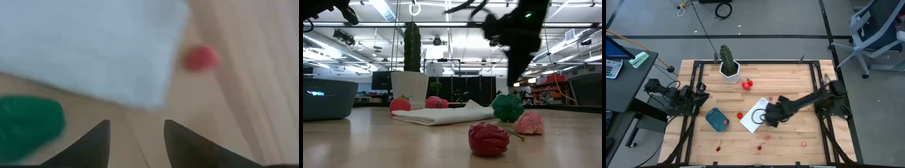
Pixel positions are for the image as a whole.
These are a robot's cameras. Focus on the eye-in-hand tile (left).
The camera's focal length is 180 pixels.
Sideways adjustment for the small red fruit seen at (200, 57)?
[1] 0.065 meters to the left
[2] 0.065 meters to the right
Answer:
2
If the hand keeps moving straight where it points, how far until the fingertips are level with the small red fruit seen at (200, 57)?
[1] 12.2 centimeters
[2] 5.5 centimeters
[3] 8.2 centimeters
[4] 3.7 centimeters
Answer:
3
